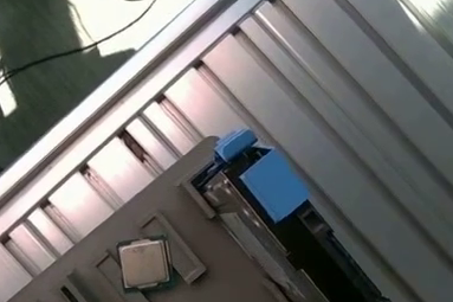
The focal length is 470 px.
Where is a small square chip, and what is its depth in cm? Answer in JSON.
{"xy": [146, 257], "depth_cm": 33.8}
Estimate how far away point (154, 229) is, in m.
0.34
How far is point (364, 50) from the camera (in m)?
0.37
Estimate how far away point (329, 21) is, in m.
0.37
